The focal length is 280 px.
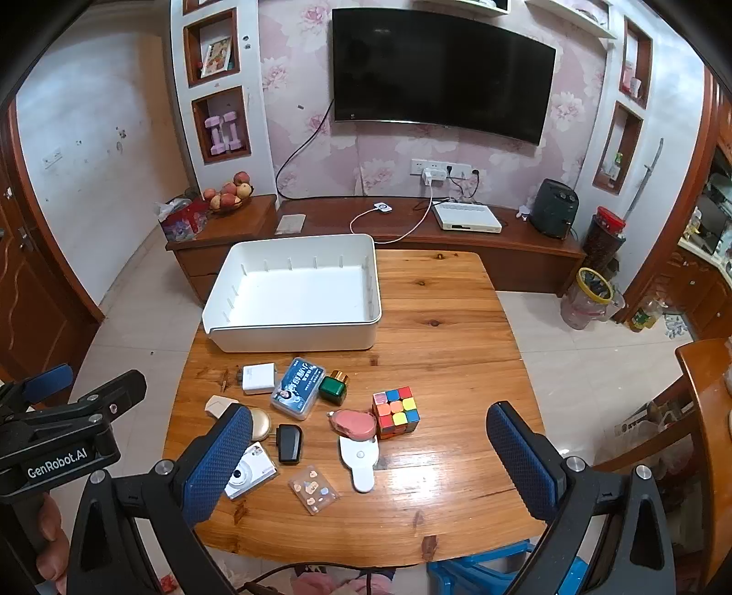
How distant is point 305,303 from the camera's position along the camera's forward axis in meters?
0.548

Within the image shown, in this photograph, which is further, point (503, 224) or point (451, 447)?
point (503, 224)

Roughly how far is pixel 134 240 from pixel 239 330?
2.232m

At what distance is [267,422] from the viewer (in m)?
0.383

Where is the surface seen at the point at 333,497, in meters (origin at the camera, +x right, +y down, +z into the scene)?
(-0.047, 0.222, 0.310)

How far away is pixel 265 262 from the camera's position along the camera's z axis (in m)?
0.589

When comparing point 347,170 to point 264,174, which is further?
point 347,170

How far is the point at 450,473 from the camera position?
0.353m

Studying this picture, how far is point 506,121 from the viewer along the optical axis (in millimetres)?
990

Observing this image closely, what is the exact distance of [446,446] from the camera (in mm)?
380

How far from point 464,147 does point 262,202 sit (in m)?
1.052

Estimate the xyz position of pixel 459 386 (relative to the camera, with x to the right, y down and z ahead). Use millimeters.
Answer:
(147, 104, 442)

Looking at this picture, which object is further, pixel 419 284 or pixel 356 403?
pixel 419 284

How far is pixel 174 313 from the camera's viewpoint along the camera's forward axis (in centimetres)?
136.5

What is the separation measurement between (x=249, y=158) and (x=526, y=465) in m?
1.490

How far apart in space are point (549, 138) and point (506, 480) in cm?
163.6

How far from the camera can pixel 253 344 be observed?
44.9 cm

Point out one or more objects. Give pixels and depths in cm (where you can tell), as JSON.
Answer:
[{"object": "dark television", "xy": [442, 73]}, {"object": "fruit bowl", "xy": [228, 192], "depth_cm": 107.4}]
